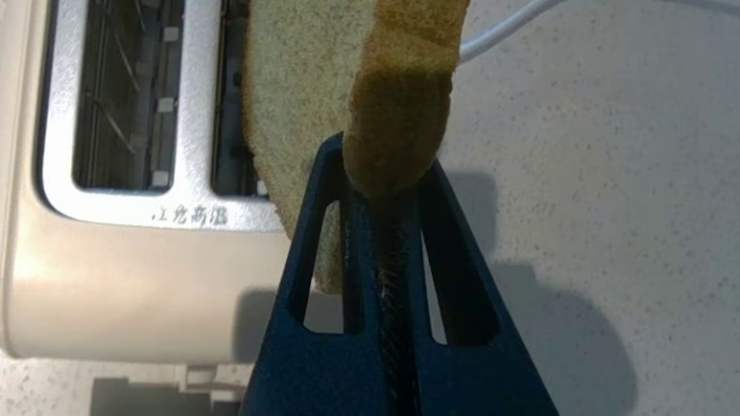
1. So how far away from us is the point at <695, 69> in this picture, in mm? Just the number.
446
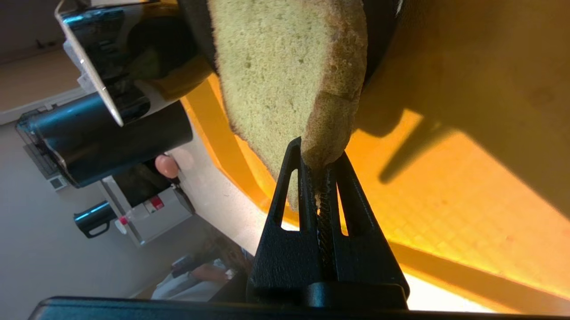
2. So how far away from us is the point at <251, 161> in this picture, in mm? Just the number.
332
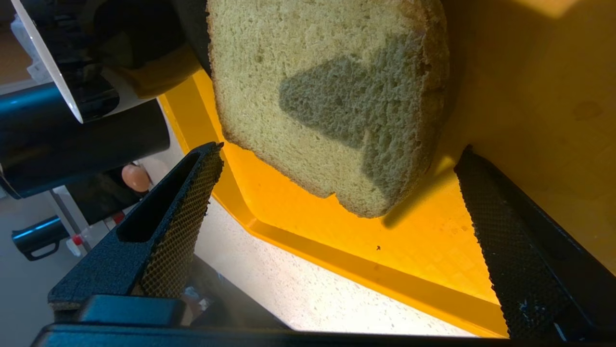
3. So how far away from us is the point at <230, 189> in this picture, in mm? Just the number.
316
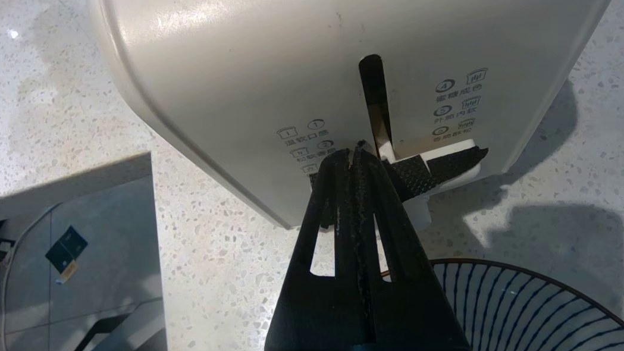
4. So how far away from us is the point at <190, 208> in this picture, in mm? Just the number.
251
